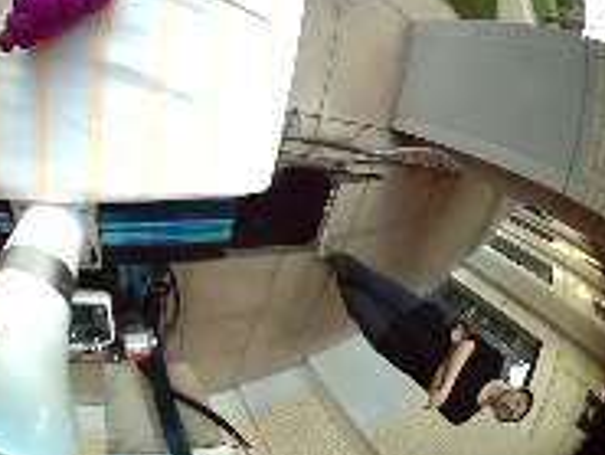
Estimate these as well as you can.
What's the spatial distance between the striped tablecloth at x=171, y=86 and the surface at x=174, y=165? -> 3.6 inches
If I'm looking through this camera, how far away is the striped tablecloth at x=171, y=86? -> 7.9 inches
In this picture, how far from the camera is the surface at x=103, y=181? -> 8.5 inches
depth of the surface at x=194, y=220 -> 15.3 inches
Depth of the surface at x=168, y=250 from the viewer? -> 15.4 inches
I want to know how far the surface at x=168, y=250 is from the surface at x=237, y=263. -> 44.2 inches
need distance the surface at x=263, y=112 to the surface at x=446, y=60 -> 62.0 inches
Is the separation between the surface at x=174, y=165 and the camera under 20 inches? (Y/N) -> Y
